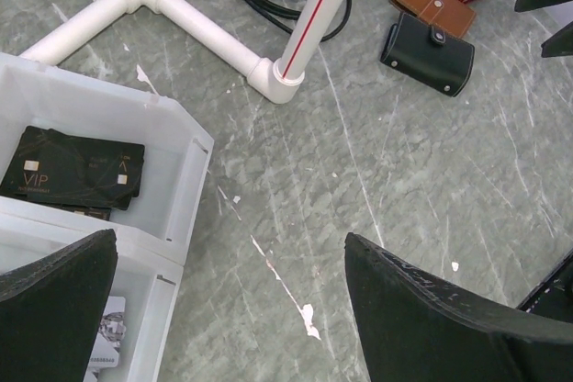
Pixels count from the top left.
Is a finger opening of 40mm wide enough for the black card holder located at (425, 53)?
Nope.

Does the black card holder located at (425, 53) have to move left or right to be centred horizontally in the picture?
Left.

